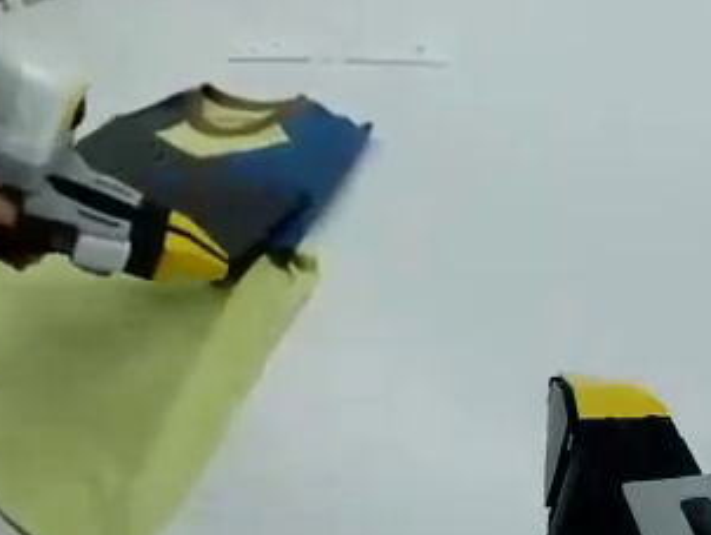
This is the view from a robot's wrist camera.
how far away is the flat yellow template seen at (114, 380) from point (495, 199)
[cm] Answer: 28.5 cm
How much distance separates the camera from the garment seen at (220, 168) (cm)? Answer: 42.2 cm
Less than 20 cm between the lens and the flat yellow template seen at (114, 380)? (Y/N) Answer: N
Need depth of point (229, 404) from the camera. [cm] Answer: 26.7 cm
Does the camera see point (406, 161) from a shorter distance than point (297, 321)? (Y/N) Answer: N
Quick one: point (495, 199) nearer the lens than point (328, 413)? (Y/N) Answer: N
